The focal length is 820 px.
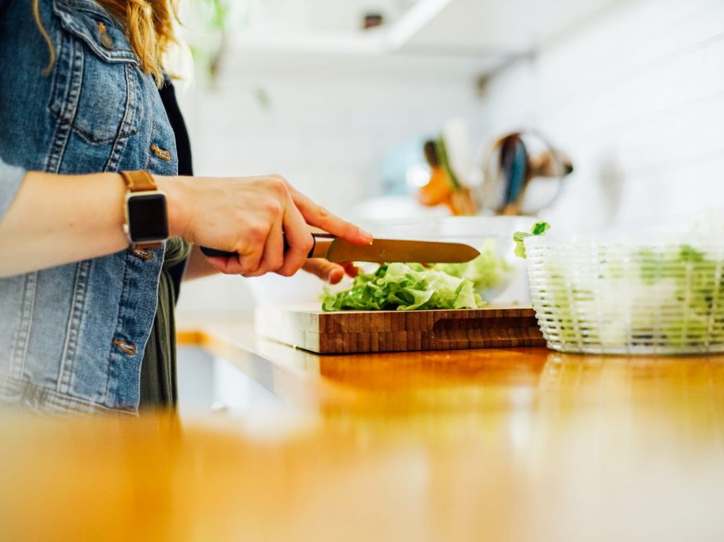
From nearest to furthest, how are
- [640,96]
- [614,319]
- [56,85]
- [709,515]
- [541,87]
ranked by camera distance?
[709,515] → [56,85] → [614,319] → [640,96] → [541,87]

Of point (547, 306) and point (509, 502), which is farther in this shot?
point (547, 306)

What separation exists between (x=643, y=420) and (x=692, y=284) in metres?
0.37

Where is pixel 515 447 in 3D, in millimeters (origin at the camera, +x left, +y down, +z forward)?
(-82, 95, 439)

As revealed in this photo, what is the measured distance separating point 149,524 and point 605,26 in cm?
169

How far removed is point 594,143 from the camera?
1805 mm

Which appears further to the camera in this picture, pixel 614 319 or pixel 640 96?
pixel 640 96

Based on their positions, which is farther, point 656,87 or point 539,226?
point 656,87

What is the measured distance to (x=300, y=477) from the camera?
0.38 meters

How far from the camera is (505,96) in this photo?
232cm

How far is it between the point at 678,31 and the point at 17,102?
1.21m

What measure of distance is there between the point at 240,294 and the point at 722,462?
2060mm

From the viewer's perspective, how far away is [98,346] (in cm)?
79

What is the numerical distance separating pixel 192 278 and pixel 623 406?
758 millimetres

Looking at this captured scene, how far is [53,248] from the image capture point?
680 millimetres

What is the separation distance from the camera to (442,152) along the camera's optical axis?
1.90 metres

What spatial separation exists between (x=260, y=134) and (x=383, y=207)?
1.47ft

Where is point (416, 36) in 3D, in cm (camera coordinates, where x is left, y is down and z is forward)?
(-14, -58, 203)

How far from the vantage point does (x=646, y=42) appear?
1.60 m

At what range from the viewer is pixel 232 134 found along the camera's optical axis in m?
2.35

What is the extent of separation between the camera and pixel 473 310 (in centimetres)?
102

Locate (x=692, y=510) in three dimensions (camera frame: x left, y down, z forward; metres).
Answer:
(-0.14, 0.10, 0.35)

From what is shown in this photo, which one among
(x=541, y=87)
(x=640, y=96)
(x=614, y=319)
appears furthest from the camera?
(x=541, y=87)
